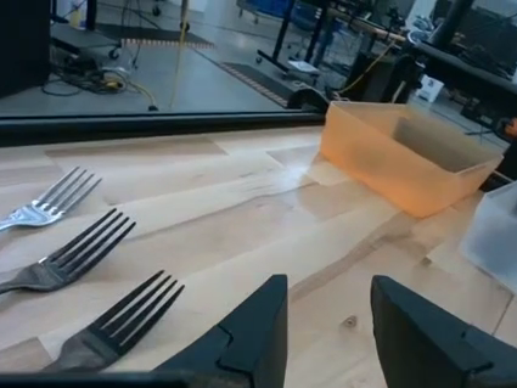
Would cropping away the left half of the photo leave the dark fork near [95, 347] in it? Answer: No
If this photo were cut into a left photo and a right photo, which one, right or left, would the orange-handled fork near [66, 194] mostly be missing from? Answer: Right
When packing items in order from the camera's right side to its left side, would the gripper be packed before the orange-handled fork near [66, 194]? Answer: Yes
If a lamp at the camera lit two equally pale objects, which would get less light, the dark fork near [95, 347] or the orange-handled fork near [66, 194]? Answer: The orange-handled fork
